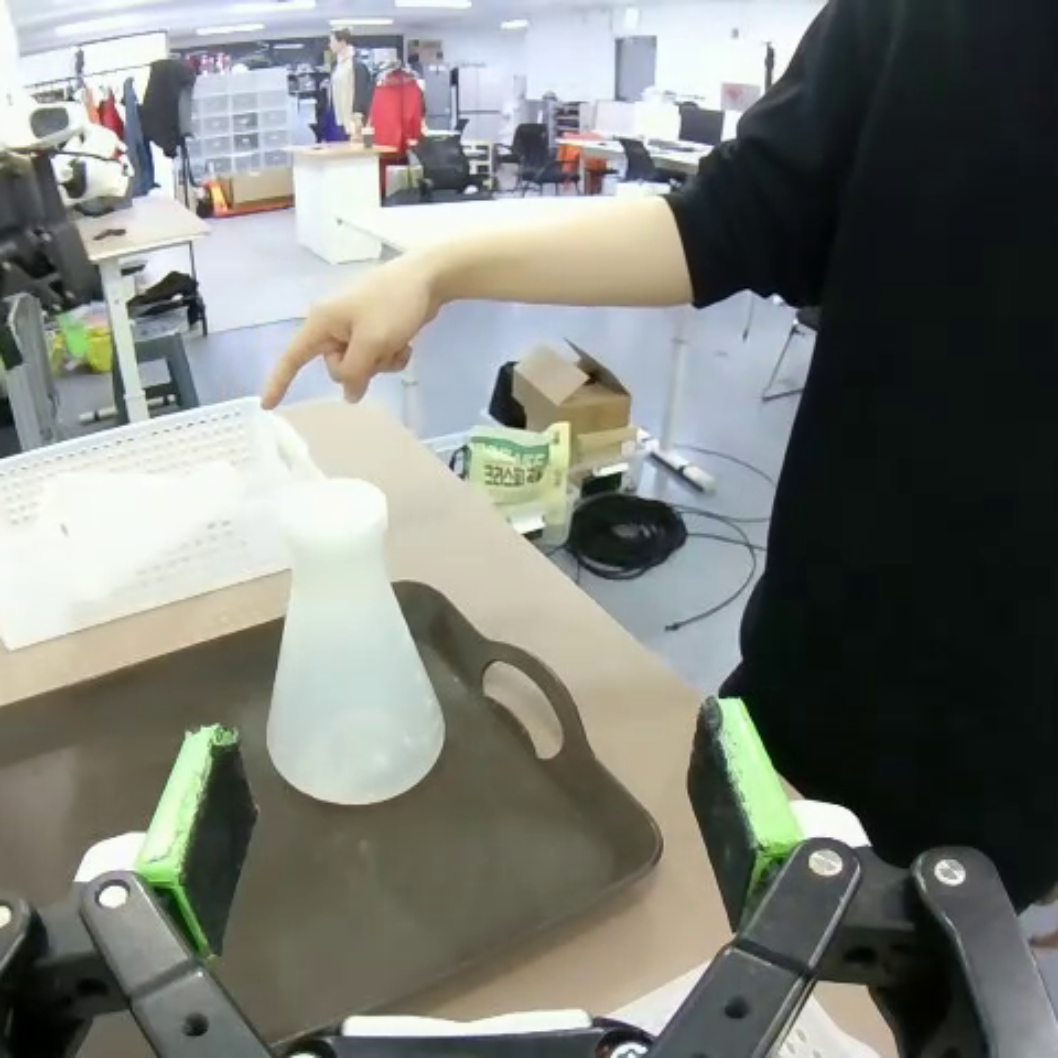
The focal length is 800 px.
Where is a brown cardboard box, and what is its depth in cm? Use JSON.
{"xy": [578, 395], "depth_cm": 205.6}
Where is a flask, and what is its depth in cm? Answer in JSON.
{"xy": [353, 717], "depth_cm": 39.9}
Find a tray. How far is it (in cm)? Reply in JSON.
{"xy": [362, 904], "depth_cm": 37.4}
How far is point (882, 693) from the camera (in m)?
0.425
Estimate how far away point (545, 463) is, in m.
2.041
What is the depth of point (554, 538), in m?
2.158
